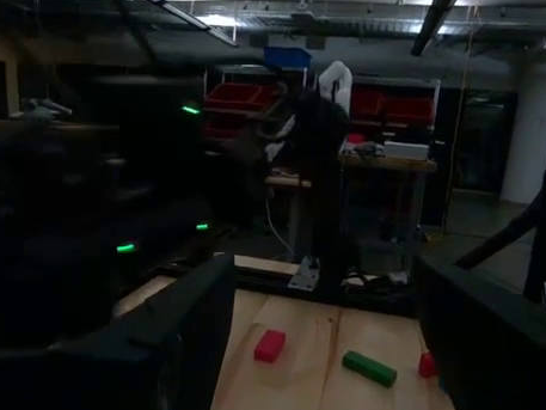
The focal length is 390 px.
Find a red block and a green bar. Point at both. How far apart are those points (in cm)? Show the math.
Red block: at (269, 347), depth: about 56.7 cm
Green bar: at (356, 362), depth: about 55.1 cm
Gap in the image plane: about 12.7 cm
Depth gap = 56.7 - 55.1 = 1.6 cm
Total distance = sqrt(gap in the image plane^2 + depth gap^2) = sqrt(12.7^2 + 1.6^2) = 12.8 cm
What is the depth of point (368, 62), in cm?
482.7
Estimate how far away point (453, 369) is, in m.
0.087
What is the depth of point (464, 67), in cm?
478.9
